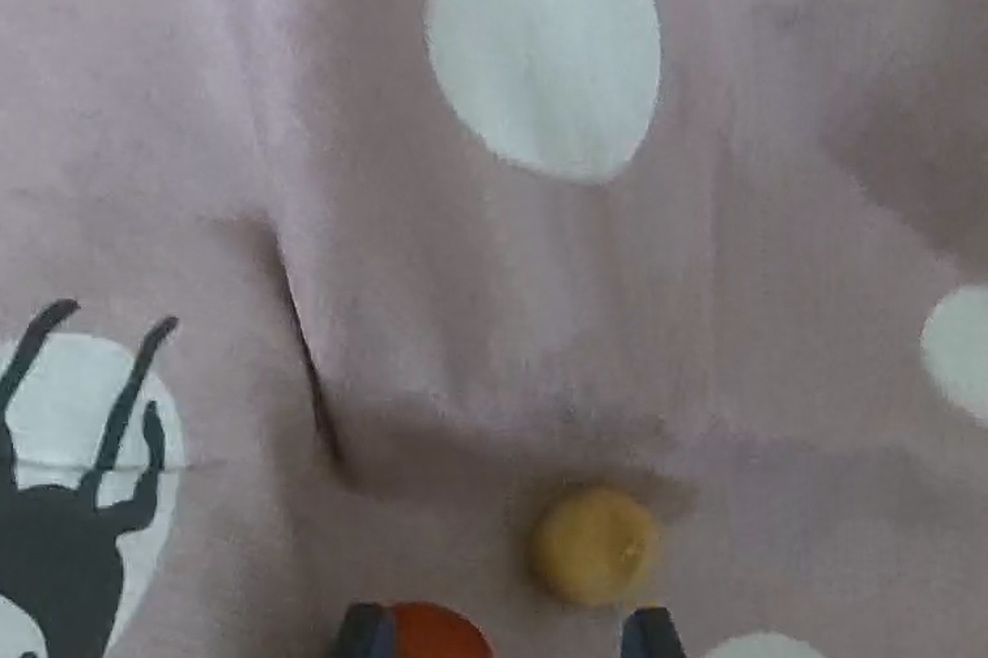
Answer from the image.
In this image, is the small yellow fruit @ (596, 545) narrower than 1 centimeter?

Nope

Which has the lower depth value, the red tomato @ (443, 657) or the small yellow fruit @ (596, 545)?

The red tomato

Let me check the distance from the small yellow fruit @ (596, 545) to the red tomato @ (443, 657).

41 millimeters

